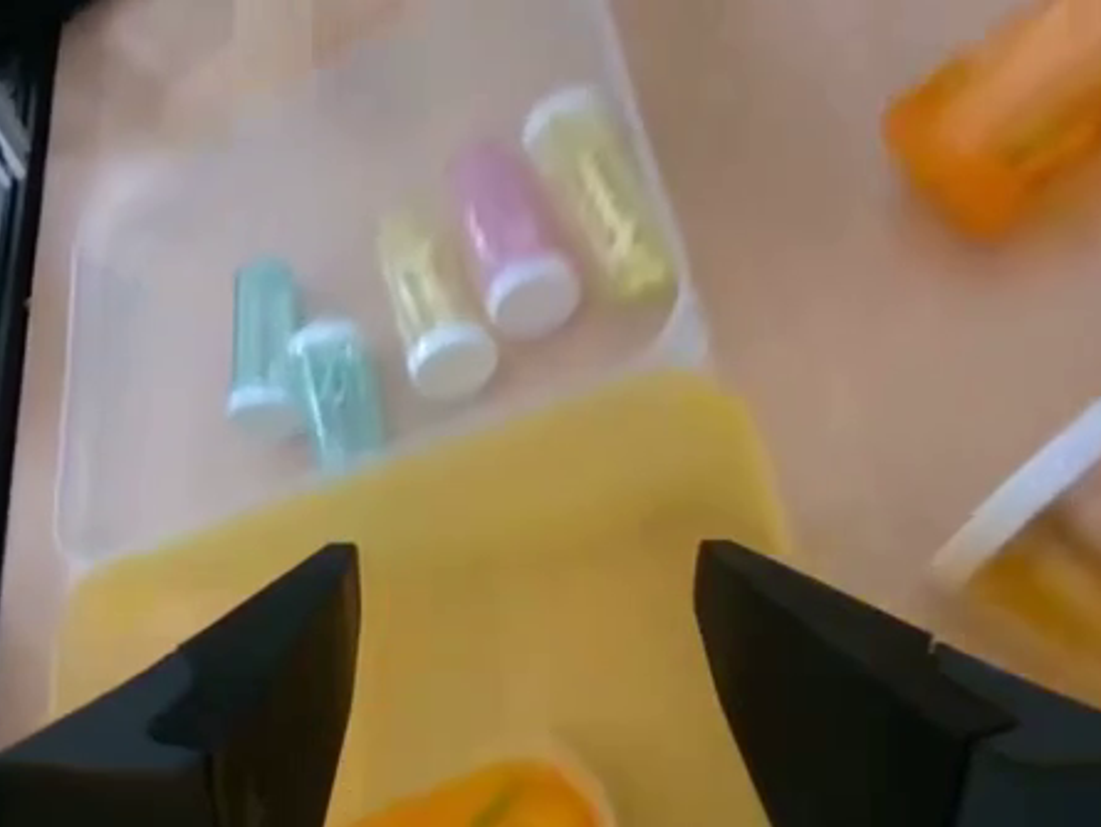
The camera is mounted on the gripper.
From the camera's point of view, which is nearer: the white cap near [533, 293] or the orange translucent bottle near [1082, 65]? orange translucent bottle
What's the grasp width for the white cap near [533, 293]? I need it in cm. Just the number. 2.7
